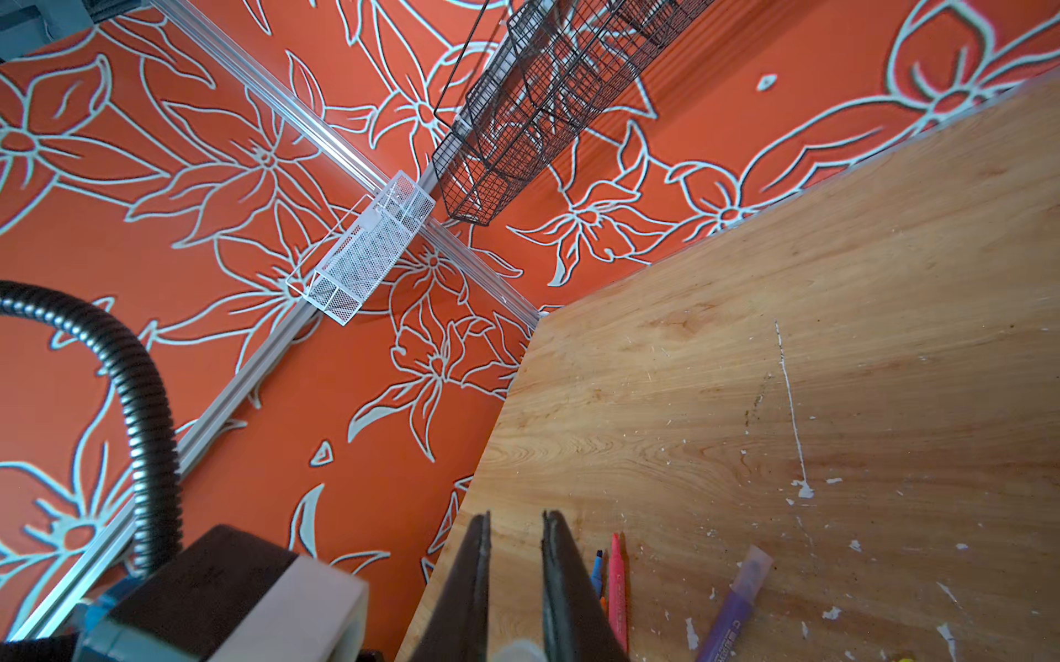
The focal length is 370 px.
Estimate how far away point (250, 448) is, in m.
0.587
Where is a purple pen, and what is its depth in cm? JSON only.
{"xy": [730, 622], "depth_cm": 27.2}
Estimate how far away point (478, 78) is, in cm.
56.3
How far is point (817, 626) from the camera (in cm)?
24.4
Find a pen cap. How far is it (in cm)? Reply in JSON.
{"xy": [756, 566], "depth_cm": 28.2}
